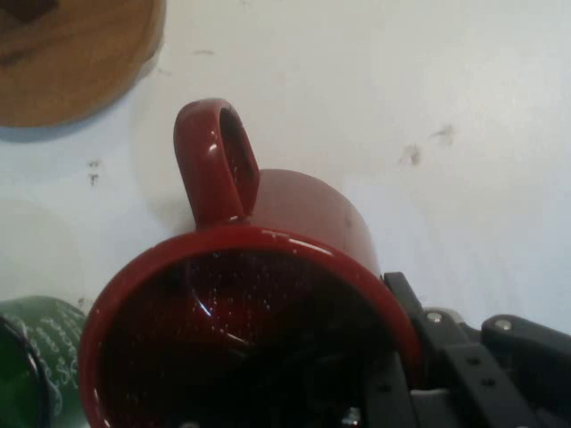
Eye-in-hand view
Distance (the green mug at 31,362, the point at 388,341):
17.6 centimetres
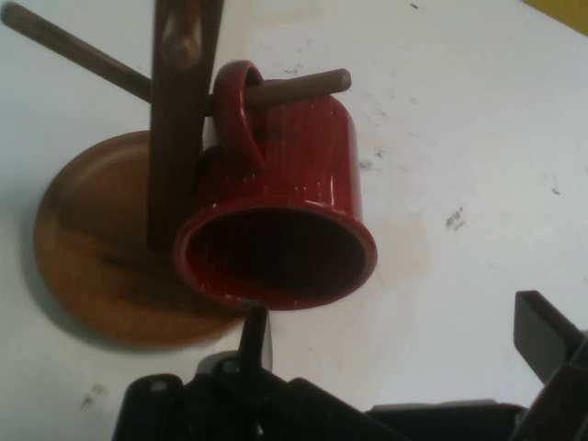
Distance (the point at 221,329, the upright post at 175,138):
12.9 centimetres
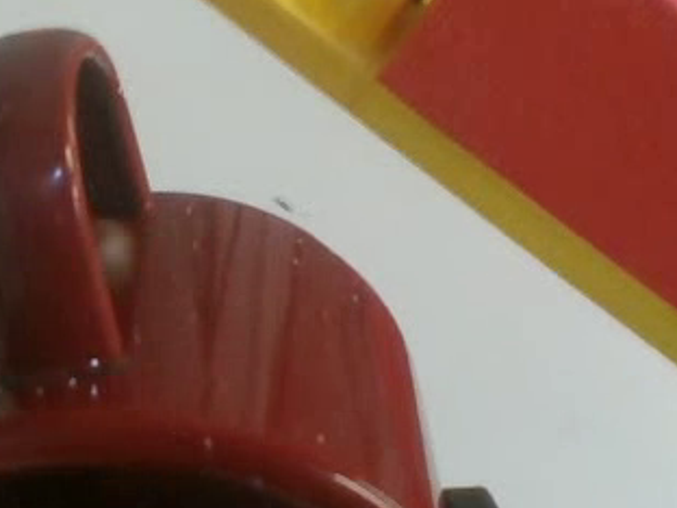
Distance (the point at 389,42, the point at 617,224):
20.7 centimetres
